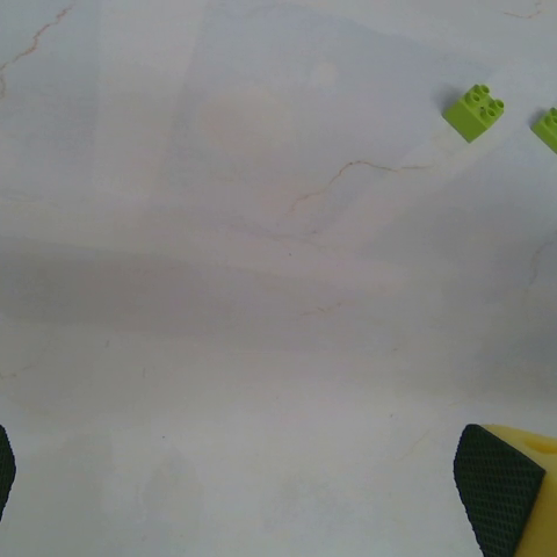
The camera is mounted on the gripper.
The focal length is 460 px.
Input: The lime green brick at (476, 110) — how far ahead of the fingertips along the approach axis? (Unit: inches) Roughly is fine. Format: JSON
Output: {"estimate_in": 12}
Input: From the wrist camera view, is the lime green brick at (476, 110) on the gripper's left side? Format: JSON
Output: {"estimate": false}
